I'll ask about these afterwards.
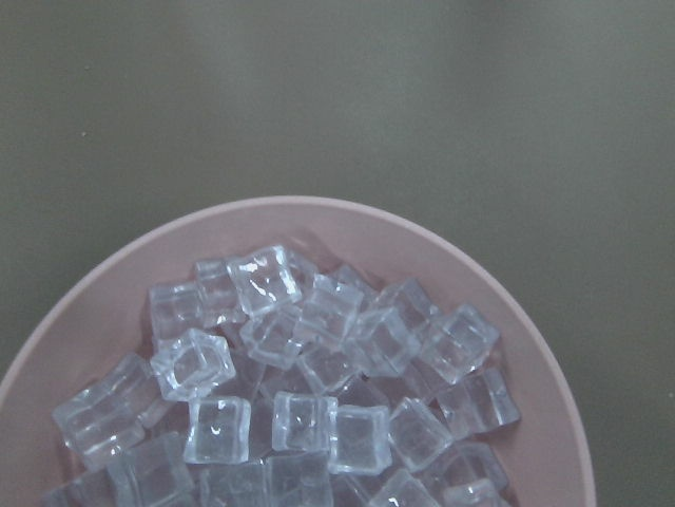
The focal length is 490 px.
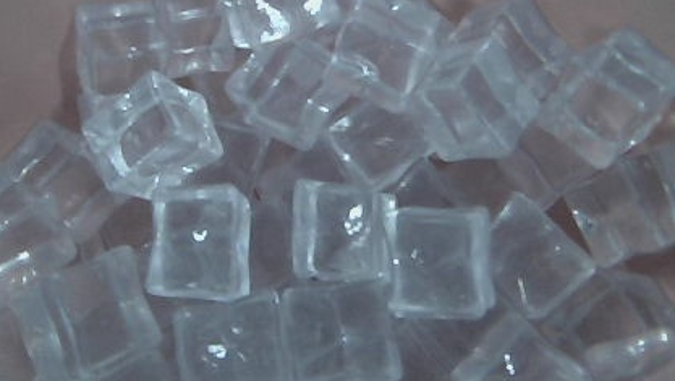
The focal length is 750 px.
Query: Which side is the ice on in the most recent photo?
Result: Left.
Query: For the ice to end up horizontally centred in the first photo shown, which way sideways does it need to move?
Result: Right.
